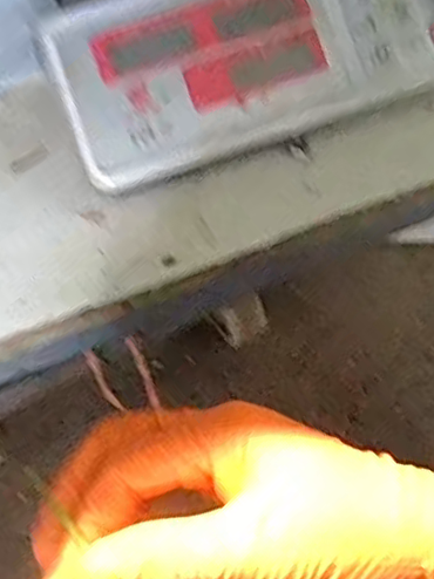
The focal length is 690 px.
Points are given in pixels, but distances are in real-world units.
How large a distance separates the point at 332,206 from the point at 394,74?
0.309ft

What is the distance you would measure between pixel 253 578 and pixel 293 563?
13 mm

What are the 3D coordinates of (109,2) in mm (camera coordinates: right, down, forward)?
(-67, -178, 413)

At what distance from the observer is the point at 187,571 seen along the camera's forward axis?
0.719ft

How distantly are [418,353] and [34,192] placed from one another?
1.800 ft

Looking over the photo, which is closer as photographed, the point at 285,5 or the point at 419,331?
the point at 285,5

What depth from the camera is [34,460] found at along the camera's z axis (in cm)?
82.9

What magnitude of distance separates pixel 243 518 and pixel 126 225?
0.782 ft

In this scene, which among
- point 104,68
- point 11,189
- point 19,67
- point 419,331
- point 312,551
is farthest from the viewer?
point 419,331

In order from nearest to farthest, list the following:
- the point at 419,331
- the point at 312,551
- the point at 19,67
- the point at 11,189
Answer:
the point at 312,551, the point at 11,189, the point at 19,67, the point at 419,331

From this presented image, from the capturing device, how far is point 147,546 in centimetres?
22.2

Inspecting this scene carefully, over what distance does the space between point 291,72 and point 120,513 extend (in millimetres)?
291

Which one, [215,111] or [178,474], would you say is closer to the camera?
[178,474]

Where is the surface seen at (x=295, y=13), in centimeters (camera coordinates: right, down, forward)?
(4.9, -17.4, 42.1)

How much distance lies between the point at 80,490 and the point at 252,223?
0.763ft

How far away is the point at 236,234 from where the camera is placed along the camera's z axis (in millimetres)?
428

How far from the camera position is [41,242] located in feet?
1.396

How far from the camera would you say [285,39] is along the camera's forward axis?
16.59 inches

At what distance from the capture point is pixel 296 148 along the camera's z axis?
0.443 metres

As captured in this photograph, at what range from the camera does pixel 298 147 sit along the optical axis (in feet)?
1.455

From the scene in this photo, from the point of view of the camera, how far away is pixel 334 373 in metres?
0.814

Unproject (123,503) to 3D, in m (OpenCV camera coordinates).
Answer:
(-0.032, 0.072, 0.239)
